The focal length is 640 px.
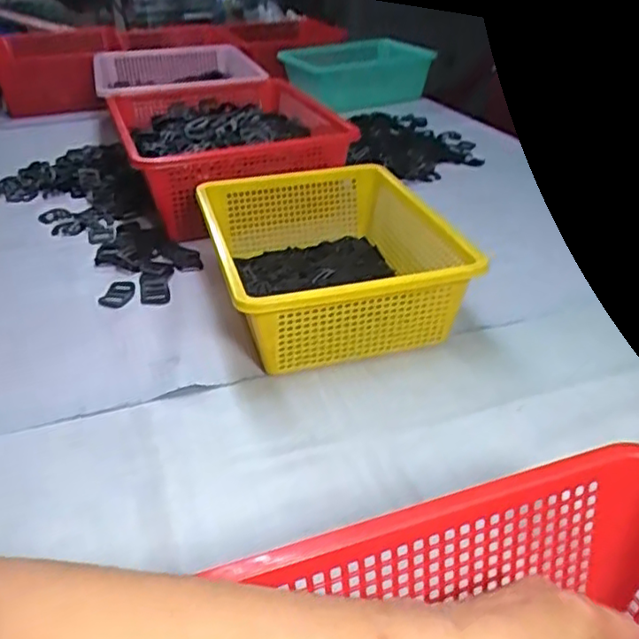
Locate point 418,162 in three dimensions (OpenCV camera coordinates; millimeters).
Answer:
(164, -261, 1068)

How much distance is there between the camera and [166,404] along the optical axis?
0.584 m

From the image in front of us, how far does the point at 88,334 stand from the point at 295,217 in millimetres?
289

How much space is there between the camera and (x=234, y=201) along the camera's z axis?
77.7 centimetres

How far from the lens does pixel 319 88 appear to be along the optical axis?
130.4cm

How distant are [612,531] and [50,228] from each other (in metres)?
0.827

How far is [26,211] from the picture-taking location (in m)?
1.001

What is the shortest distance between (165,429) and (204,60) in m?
1.054

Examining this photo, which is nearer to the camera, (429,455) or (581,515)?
(581,515)

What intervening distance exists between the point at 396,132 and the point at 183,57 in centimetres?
50.6

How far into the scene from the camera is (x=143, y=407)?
1.915 feet

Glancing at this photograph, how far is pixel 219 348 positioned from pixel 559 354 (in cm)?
34.1

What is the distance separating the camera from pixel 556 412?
1.857ft

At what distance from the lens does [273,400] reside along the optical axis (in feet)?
1.963

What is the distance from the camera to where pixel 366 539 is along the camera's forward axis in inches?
12.03

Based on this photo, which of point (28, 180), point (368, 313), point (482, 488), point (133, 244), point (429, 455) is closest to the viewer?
point (482, 488)

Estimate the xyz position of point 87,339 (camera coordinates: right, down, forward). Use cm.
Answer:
(-25.0, 2.1, 69.0)

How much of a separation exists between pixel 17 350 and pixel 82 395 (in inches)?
5.04

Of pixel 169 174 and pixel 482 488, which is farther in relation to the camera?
pixel 169 174

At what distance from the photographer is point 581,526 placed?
1.168 feet

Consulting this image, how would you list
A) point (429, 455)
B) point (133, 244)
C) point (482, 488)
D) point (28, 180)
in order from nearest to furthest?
1. point (482, 488)
2. point (429, 455)
3. point (133, 244)
4. point (28, 180)

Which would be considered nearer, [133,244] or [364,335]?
[364,335]

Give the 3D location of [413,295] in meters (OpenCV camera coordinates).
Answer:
(0.086, -0.022, 0.588)
